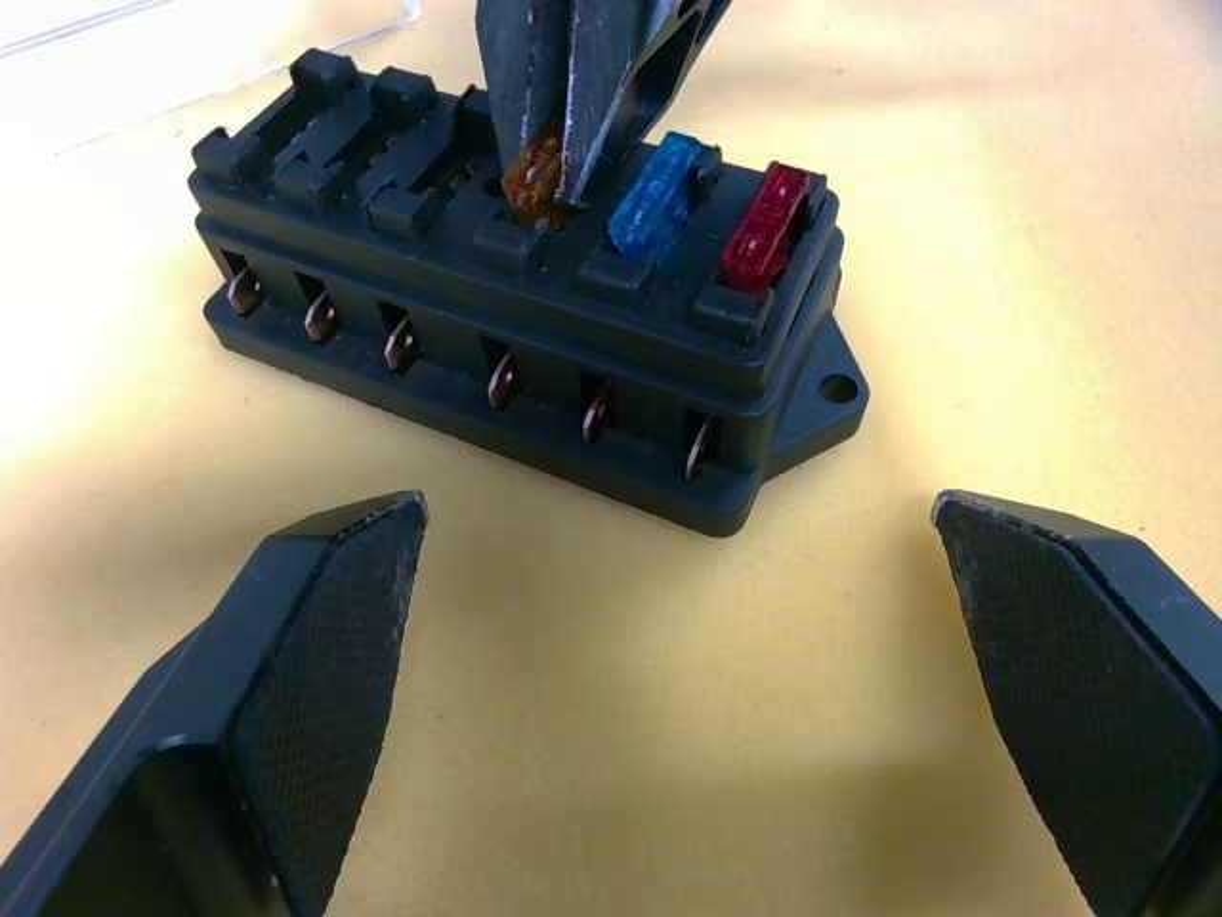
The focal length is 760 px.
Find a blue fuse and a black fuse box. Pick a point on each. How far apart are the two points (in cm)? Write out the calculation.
Blue fuse: at (646, 220), depth ≈ 9.8 cm
Black fuse box: at (384, 272), depth ≈ 11.0 cm
Gap across the image ≈ 3.8 cm
Depth gap = 11.0 − 9.8 = 1.2 cm
Distance = √(gap across the image² + depth gap²) = √(3.8² + 1.2²) = 4.0 cm
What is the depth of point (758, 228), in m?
0.097
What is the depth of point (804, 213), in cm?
10.1
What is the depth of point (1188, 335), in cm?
12.9
